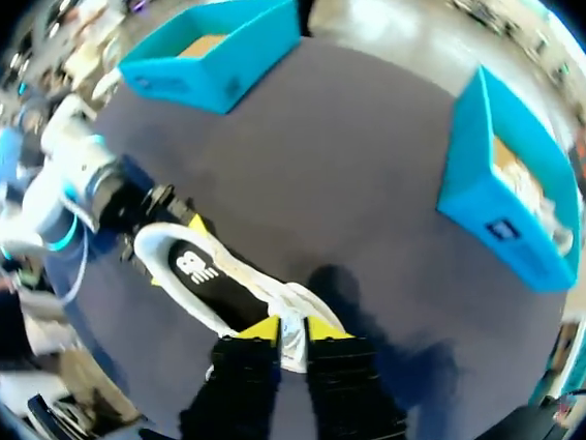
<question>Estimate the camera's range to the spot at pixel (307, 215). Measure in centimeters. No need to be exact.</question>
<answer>The spot at pixel (307, 215) sits about 31 cm away.</answer>
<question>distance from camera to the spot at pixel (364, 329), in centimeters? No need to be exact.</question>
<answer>27 cm.</answer>
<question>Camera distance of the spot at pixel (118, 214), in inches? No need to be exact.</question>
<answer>Close to 8 in.</answer>
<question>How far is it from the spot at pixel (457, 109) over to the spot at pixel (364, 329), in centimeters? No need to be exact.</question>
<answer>It's about 47 cm.</answer>
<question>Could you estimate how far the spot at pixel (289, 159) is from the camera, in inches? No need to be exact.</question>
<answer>Approximately 13 in.</answer>
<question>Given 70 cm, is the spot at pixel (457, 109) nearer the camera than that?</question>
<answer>yep</answer>
